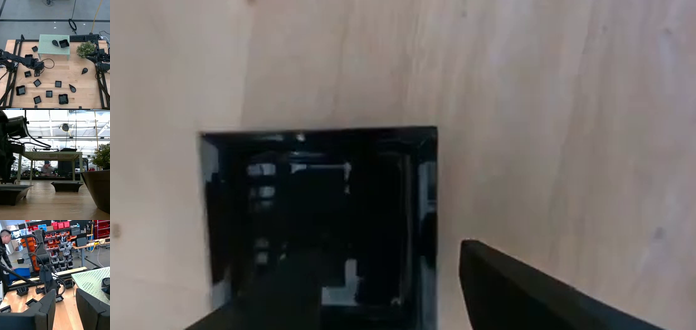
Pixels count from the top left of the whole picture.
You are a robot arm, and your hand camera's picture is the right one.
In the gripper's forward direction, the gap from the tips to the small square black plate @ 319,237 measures 8 mm.
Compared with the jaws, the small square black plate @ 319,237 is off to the left.
